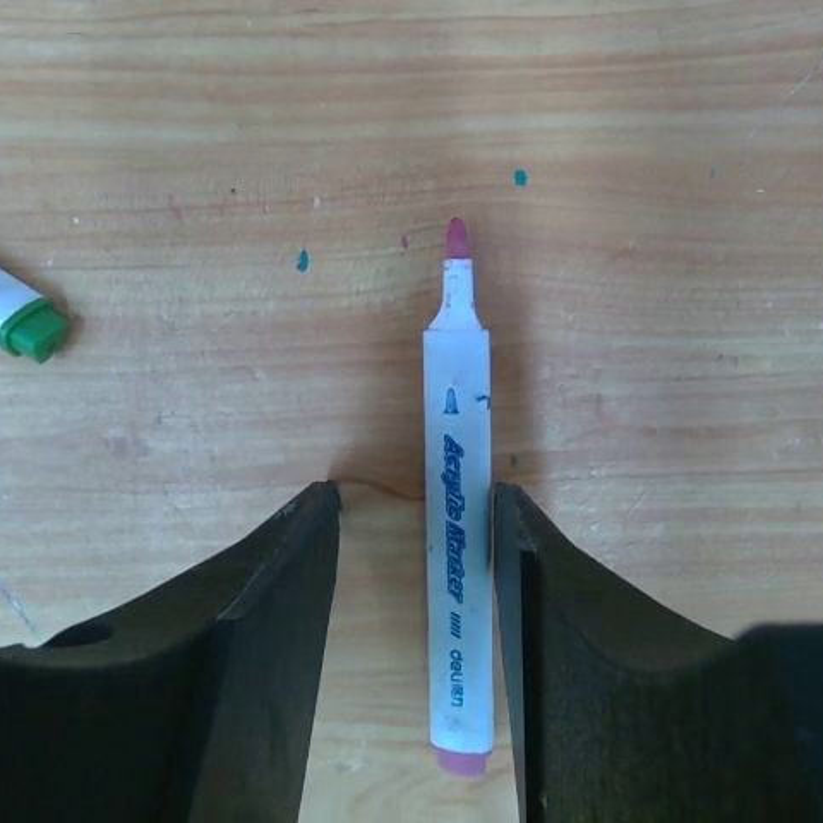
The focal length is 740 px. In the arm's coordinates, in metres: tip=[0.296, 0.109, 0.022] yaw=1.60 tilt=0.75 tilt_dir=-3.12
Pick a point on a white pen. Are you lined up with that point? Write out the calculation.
White pen: at (453, 342)
Going straight down, the gripper lands at: (415, 498)
Error right in the image ≈ 0.008 m
Error up in the image ≈ 0.033 m
Image right, in the arm's axes = (cos(yaw), sin(yaw)) = (cos(1.60), sin(1.60)) = (-0.029, 1.000)
Image up, in the arm's axes = (-sin(yaw), cos(yaw)) = (-1.000, -0.029)
Move = error right · image right + error up · image up = 0.008 · (-0.029, 1.000) + 0.033 · (-1.000, -0.029) = (-0.033, 0.007) m
New position = tip + move = (0.296, 0.109) + (-0.033, 0.007) = (0.263, 0.116) m
Distance to move = √((-0.033)² + 0.007²) = 0.034 m
Lined up (within 0.02 m)? 0.034 ≥ 0.02, so no
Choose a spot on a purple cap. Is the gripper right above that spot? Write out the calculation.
Purple cap: at (463, 763)
Going straight down, the gripper lands at: (415, 498)
Error right in the image ≈ 0.010 m
Error up in the image ≈ -0.055 m
Image right, in the arm's axes = (cos(yaw), sin(yaw)) = (cos(1.60), sin(1.60)) = (-0.029, 1.000)
Image up, in the arm's axes = (-sin(yaw), cos(yaw)) = (-1.000, -0.029)
Move = error right · image right + error up · image up = 0.010 · (-0.029, 1.000) + (-0.055) · (-1.000, -0.029) = (0.055, 0.012) m
New position = tip + move = (0.296, 0.109) + (0.055, 0.012) = (0.351, 0.121) m
Distance to move = √(0.055² + 0.012²) = 0.056 m
Lined up (within 0.02 m)? 0.056 ≥ 0.02, so no
